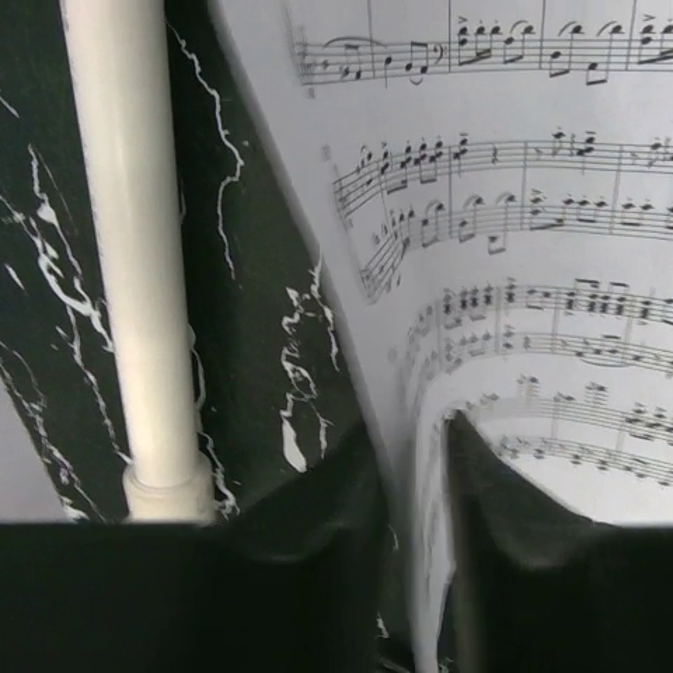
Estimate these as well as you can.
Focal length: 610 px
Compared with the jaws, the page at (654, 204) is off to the right.
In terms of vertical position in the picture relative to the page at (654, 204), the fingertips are further down.
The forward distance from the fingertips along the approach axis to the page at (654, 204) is 5.0 centimeters.
